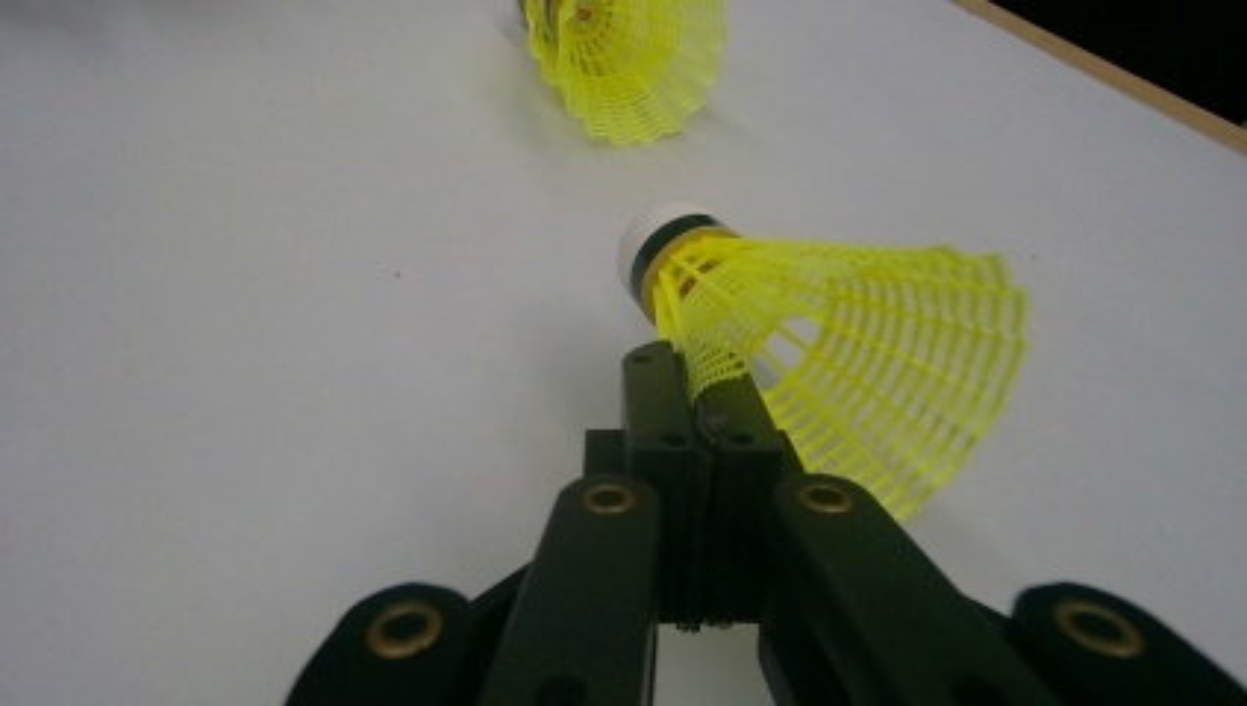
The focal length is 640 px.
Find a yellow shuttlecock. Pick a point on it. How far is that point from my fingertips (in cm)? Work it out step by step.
Where the fingertips would meet: pixel (673, 389), depth ≈ 11.2 cm
Yellow shuttlecock: pixel (624, 51), depth ≈ 25.3 cm
Ahead = object depth - fingertip depth = 25.3 - 11.2 = 14.1 cm
Right of the fingertips ≈ -0.8 cm
Down from the fingertips ≈ -12.6 cm
Distance = √(ahead² + right² + down²) = √(14.1² + (-0.8)² + (-12.6)²) = 18.9 cm
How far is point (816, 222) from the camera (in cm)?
22.2
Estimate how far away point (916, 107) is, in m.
0.287
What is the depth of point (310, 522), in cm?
13.1
